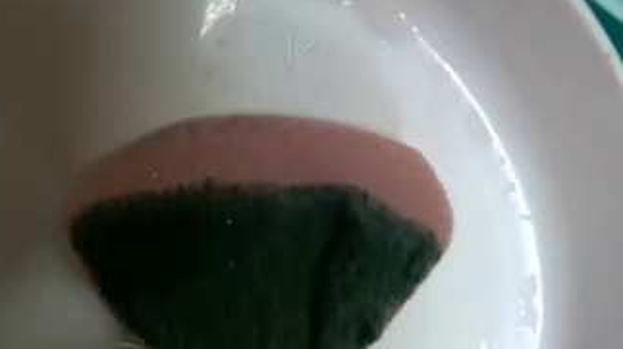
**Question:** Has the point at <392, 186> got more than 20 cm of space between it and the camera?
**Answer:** Nope.

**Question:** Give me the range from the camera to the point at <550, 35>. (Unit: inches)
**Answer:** Approximately 3.6 in.

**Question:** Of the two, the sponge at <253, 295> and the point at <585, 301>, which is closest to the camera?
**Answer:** The sponge at <253, 295> is closer.

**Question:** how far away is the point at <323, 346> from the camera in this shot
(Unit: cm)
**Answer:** It's about 7.8 cm away.

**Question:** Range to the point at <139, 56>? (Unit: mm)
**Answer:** I'd say 87 mm.

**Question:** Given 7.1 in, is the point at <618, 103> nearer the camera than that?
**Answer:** Yep.

